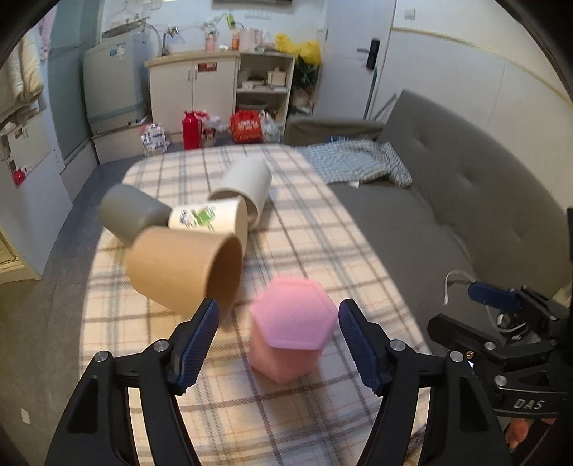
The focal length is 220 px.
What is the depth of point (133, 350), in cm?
16.9
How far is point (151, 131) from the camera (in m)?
1.354
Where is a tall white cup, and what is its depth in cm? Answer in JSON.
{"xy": [245, 187], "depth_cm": 25.5}
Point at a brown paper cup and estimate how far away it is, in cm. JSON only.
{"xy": [186, 267], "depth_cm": 15.5}
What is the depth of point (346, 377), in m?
0.183
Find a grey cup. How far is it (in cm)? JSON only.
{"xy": [131, 213], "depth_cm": 20.9}
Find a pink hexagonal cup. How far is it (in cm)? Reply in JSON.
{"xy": [291, 331], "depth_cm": 11.4}
